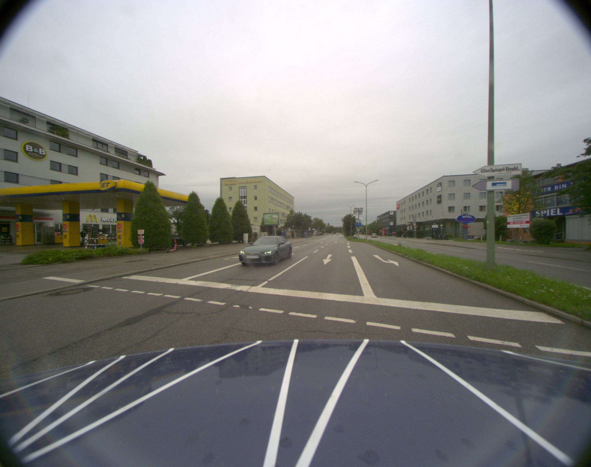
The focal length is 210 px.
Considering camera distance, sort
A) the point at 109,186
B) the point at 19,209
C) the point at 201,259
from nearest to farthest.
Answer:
the point at 201,259
the point at 109,186
the point at 19,209

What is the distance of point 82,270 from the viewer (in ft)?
30.3

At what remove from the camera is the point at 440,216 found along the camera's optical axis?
52.6 m

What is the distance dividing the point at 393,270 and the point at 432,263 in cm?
186

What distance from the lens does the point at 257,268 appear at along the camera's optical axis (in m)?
10.0

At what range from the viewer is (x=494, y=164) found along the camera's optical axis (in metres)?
6.43

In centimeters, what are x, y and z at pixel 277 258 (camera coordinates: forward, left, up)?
(1055, 98, -114)

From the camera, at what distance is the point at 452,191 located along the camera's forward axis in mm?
50187

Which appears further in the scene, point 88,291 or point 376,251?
point 376,251

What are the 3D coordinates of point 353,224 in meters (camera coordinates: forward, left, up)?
(72.33, -19.63, 4.05)

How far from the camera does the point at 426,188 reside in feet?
201

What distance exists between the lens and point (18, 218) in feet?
86.2

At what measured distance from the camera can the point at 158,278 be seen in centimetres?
837

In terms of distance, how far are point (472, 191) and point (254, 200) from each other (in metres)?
61.7

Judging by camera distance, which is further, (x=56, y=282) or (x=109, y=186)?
(x=109, y=186)

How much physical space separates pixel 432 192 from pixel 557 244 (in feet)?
128

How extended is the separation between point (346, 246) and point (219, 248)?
566 inches

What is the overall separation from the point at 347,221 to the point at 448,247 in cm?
5118

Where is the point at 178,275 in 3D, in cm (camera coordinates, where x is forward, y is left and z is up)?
(883, 502, -167)

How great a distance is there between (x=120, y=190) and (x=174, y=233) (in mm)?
4919

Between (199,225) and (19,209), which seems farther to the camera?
(19,209)

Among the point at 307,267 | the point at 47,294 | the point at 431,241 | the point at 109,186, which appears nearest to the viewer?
the point at 47,294

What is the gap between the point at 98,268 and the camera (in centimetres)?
982
